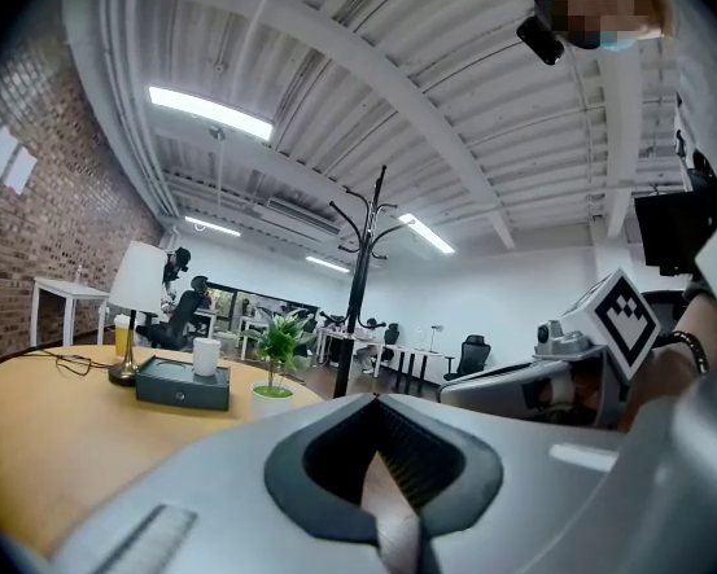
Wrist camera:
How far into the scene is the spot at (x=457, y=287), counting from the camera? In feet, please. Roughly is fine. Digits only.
12
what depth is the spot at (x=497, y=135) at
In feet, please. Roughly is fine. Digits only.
5
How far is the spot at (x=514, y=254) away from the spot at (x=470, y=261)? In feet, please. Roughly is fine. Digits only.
3
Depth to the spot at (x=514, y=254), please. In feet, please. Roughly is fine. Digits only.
9
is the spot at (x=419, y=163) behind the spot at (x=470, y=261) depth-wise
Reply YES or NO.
NO
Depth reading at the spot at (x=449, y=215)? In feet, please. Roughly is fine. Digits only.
10
